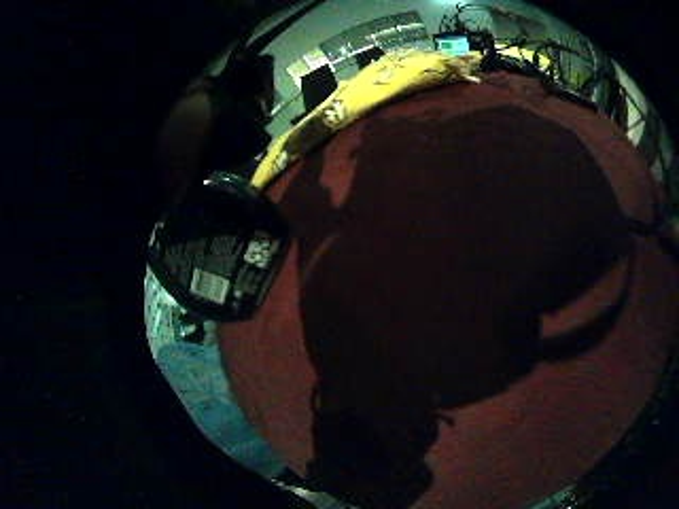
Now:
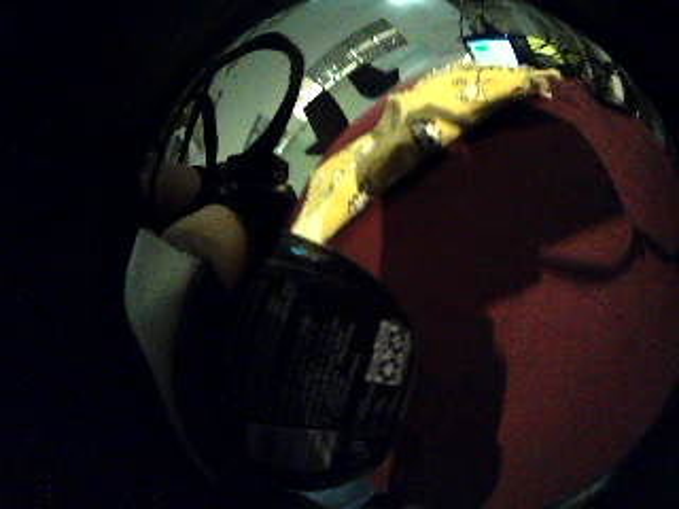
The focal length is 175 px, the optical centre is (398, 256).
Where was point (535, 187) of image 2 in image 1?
[386, 137]
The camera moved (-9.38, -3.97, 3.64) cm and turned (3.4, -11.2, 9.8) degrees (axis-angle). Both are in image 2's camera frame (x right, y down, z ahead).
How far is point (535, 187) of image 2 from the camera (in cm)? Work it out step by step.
Match in image 1: (386, 137)
Lens distortion: too large to triangulate
Depth ≈ 8.7 cm
